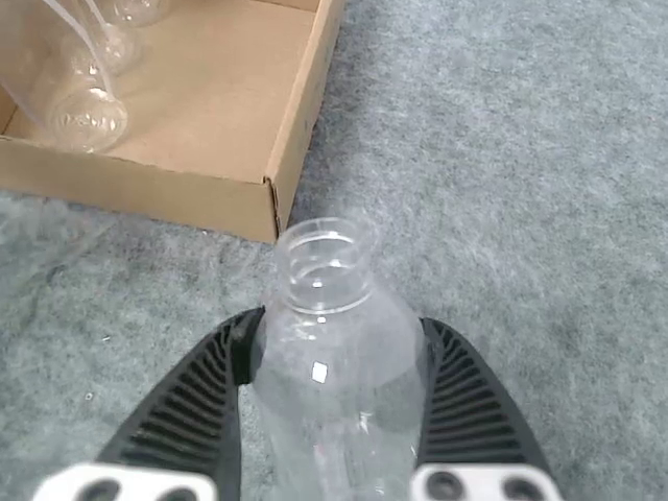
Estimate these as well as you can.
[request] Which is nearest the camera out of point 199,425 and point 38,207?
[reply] point 199,425
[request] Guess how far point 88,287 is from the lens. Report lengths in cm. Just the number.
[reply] 21.9
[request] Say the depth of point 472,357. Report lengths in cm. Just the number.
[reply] 10.9
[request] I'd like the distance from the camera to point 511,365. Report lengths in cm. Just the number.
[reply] 21.8
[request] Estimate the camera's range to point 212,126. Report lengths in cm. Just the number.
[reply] 26.5
